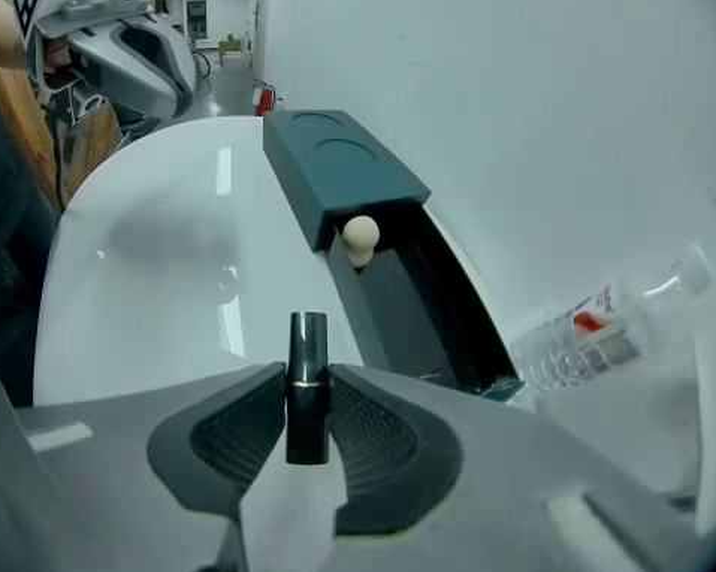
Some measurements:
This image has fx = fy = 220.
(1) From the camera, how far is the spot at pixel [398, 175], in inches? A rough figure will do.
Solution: 10 in
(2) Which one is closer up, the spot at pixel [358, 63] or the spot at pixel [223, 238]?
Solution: the spot at pixel [223, 238]
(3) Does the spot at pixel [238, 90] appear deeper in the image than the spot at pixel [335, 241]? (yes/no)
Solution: yes
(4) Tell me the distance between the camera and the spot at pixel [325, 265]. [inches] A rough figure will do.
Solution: 10 in
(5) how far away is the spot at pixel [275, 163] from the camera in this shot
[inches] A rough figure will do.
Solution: 11 in
